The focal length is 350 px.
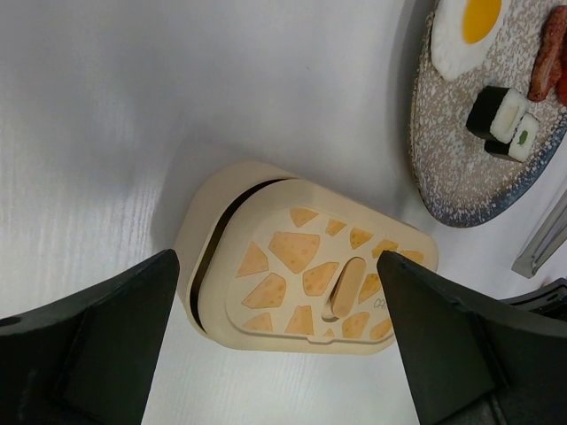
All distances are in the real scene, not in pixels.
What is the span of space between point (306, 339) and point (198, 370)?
8.8 cm

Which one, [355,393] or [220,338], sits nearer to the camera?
[220,338]

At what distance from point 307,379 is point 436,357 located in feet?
0.830

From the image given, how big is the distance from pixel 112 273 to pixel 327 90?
0.552ft

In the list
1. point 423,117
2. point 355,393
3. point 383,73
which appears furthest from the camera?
point 355,393

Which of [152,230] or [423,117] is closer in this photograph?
[152,230]

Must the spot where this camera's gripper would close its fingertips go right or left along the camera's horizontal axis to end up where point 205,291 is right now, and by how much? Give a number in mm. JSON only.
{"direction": "left", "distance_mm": 36}

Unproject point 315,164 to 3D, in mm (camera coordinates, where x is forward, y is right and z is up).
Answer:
(236, 21, 35)

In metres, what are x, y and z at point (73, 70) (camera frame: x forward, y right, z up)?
(0.148, -0.092, 0.063)

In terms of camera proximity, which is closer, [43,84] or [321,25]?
[43,84]

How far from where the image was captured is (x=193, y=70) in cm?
17.4

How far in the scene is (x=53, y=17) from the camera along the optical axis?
139 mm

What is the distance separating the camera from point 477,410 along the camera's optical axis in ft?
0.259

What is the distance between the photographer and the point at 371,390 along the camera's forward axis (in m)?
0.399

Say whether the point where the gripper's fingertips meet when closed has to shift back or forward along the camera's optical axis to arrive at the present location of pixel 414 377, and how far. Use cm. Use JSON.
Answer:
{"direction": "back", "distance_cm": 3.5}

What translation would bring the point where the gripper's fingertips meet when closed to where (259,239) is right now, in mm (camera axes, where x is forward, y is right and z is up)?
(23, -11, 7)

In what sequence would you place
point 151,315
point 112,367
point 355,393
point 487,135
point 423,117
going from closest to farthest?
1. point 112,367
2. point 151,315
3. point 423,117
4. point 487,135
5. point 355,393

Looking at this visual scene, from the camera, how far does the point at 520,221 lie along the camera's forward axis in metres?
0.445

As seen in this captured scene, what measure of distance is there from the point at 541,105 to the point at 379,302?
28.5 centimetres

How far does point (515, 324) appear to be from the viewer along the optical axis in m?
0.071

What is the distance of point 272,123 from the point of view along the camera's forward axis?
208 millimetres

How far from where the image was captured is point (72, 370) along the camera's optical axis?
0.074 meters

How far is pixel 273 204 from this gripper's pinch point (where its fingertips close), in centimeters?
3.2

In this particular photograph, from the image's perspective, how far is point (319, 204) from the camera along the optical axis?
185 mm

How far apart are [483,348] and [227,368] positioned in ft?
0.735

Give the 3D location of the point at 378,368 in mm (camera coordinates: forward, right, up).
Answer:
(387, 106, -173)

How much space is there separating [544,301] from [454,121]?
152 millimetres
